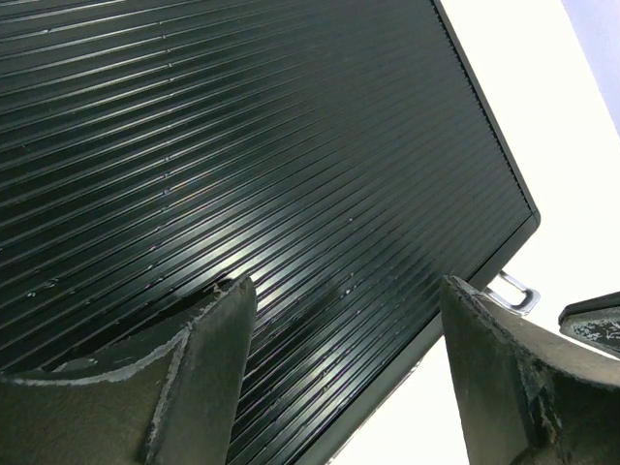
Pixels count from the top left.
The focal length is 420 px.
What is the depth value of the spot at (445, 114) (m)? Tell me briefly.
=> 0.221 meters.
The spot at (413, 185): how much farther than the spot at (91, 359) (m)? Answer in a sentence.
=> The gap is 0.120 meters.
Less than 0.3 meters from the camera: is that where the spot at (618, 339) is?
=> Yes.
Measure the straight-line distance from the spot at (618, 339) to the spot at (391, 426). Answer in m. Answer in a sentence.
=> The distance is about 0.134 meters.
